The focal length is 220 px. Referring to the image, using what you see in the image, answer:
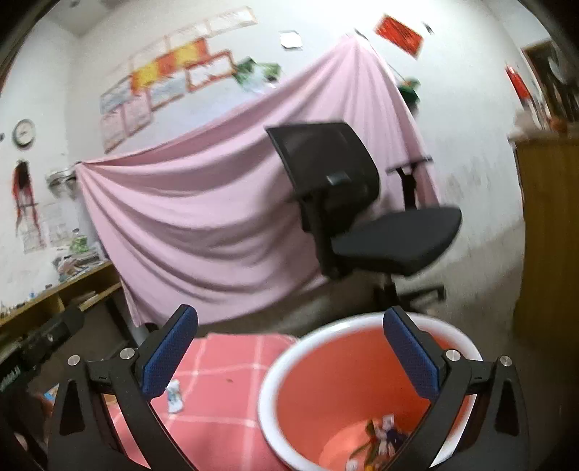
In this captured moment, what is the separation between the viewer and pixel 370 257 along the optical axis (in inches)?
20.82

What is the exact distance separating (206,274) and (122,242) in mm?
529

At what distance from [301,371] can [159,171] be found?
1.082m

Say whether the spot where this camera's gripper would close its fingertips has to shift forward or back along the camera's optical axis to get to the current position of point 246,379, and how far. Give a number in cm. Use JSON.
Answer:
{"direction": "forward", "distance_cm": 13.1}

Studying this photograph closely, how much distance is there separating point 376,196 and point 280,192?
444 millimetres

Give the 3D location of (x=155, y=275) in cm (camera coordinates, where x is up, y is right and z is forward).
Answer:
(-18.0, -69.4, 101.6)

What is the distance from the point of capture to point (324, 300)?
3.810 ft

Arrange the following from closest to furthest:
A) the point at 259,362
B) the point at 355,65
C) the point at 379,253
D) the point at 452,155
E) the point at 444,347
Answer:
the point at 444,347 < the point at 259,362 < the point at 379,253 < the point at 355,65 < the point at 452,155

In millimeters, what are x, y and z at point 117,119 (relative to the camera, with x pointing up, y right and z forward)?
(762, -1054, 920)

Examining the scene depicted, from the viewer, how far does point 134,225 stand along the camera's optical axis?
969 mm

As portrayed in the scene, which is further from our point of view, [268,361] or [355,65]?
[355,65]

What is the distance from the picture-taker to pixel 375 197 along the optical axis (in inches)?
37.47

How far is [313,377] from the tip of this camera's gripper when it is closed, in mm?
241

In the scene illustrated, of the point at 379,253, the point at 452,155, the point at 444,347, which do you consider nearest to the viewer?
the point at 444,347

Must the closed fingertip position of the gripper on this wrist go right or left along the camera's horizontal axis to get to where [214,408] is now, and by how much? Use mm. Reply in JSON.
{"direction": "left", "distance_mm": 92}

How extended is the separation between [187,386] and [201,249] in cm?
82.3

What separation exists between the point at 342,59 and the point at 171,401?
1466mm

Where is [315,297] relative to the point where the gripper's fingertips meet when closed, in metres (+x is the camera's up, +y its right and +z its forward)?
(-0.261, 0.150, 1.026)

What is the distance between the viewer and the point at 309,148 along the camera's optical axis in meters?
0.803

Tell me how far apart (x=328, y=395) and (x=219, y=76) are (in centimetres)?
137.3

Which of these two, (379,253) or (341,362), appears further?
(379,253)

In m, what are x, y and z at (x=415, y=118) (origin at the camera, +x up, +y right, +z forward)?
(0.708, 0.742, 0.981)

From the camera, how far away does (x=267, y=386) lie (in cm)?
23.8

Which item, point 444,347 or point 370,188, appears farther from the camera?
point 370,188

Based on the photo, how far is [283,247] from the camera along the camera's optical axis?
1052 mm

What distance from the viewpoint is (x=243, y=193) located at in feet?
3.280

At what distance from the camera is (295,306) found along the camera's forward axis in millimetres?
1155
